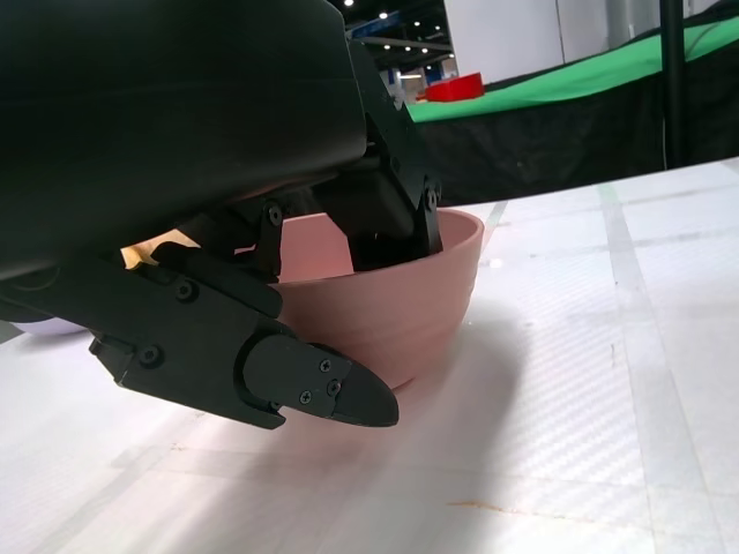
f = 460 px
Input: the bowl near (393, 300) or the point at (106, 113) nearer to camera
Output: The point at (106, 113) is in front.
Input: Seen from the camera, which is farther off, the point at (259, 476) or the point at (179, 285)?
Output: The point at (259, 476) is further.
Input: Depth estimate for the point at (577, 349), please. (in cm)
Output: It's 17.0 centimeters away.
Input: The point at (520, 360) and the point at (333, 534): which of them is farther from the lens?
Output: Probably the point at (520, 360).
